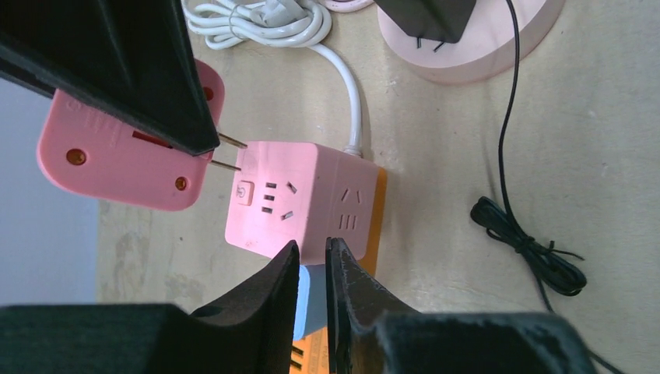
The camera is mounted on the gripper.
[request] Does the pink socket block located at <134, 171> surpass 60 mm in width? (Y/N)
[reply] N
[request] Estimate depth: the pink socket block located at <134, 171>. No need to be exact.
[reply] 5 in
